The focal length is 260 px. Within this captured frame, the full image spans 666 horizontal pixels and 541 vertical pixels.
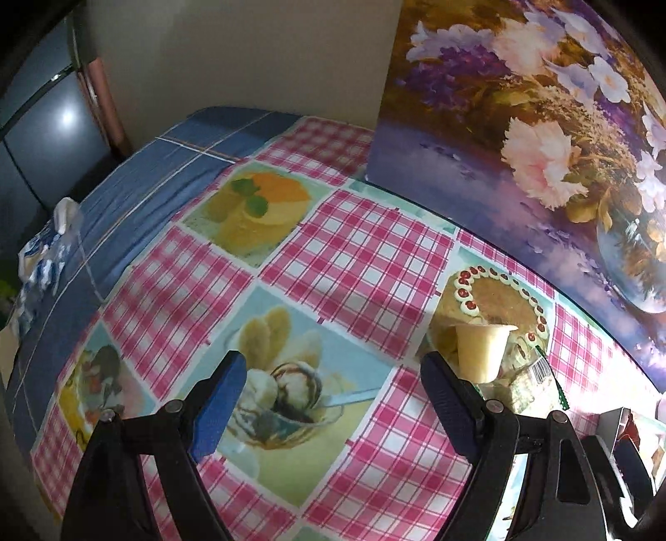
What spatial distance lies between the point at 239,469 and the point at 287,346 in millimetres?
92

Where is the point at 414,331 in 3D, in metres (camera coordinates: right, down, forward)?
(0.057, 0.032, 0.169)

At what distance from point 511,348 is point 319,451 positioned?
15.8cm

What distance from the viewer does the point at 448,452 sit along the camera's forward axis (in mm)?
127

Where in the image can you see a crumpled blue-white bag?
(45, 250)

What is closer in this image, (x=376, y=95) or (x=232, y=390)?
(x=232, y=390)

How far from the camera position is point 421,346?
0.164 m

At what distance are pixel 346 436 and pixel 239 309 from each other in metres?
0.115

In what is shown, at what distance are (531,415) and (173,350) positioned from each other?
10.15 inches

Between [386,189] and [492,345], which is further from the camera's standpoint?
[386,189]

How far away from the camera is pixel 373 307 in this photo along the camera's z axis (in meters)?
0.179

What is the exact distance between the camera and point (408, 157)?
8.10 inches

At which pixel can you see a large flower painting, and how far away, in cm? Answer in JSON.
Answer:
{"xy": [520, 117], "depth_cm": 12.5}

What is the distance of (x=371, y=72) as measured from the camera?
0.796 ft

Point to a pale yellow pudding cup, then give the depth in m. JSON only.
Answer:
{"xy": [482, 352], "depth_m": 0.129}

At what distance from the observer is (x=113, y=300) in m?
0.182

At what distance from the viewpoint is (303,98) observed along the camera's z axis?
12.44 inches

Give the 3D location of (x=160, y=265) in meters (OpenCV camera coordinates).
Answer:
(-0.161, -0.019, 0.200)

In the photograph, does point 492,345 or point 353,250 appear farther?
point 353,250

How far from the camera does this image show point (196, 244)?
0.687 feet
